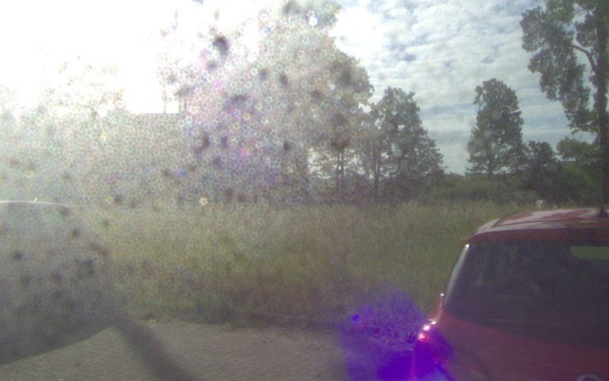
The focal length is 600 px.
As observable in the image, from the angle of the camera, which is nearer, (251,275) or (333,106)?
(251,275)

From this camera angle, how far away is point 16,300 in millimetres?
7622

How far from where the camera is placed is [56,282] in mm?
8108

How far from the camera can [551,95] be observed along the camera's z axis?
44.2 meters

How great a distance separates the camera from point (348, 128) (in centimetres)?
5459

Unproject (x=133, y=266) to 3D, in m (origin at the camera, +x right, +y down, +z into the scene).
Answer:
(-2.91, 1.24, 10.13)

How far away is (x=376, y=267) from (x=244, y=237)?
230 cm

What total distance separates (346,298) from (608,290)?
148 inches

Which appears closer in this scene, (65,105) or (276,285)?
(276,285)

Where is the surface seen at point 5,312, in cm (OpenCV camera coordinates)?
(-405, 159, 804)

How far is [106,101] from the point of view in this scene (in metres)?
72.2

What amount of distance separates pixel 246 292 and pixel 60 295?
2562 millimetres

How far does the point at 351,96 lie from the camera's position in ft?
172

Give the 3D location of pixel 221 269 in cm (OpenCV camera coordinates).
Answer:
(-120, 110, 864)

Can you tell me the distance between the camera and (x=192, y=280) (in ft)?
28.8

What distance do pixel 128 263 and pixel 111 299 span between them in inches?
57.0

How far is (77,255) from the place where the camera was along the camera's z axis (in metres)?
8.38

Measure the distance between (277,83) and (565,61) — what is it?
2274cm

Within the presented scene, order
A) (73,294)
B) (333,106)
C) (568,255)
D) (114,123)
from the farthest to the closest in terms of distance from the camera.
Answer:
(114,123) → (333,106) → (73,294) → (568,255)

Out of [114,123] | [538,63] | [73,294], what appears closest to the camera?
[73,294]

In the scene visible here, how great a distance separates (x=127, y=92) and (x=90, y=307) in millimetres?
67356

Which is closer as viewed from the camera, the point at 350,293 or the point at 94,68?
the point at 350,293

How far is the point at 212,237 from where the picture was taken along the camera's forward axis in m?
9.85
